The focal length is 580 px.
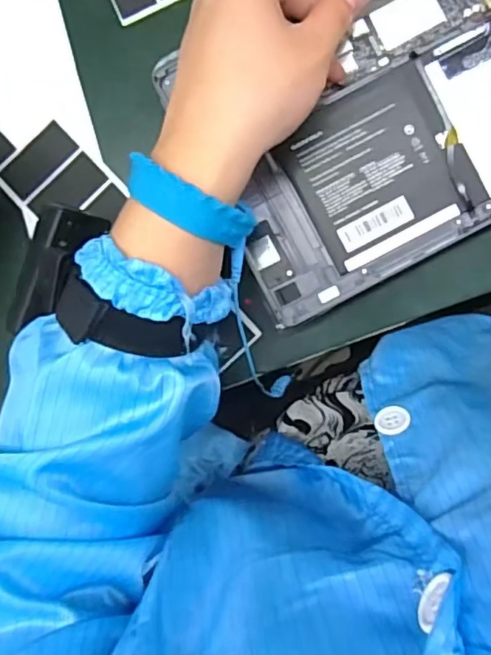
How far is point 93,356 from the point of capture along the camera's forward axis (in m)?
0.27

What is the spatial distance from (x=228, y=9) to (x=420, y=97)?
4.94 inches

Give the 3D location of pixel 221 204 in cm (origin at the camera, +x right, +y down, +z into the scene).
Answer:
(-1.0, -5.5, 25.6)

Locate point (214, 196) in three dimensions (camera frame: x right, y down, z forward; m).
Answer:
(-0.013, -0.058, 0.253)

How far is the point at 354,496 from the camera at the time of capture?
0.978ft

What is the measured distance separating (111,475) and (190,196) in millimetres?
132

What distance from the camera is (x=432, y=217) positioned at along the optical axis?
32.0cm

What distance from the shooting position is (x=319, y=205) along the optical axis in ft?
1.08

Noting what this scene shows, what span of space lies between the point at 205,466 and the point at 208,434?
0.03 meters

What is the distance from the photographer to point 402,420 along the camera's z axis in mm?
325

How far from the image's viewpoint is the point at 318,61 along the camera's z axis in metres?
0.26

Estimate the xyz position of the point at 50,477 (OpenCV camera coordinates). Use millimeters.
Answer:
(-81, 62, 274)

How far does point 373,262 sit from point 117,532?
0.19 metres

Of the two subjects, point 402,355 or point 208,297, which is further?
point 402,355

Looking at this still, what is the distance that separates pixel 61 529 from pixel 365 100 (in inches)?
10.46

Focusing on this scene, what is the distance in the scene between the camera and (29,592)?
0.942 ft

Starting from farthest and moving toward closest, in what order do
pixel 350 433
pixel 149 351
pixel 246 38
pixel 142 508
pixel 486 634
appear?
pixel 350 433 → pixel 142 508 → pixel 149 351 → pixel 246 38 → pixel 486 634

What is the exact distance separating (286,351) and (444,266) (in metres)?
0.11

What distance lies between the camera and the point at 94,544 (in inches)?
11.59

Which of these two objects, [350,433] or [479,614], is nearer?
[479,614]

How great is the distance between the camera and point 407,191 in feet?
1.05

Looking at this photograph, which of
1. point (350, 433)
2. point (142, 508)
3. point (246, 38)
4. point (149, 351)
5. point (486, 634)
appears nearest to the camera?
point (486, 634)

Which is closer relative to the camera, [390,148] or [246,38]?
[246,38]
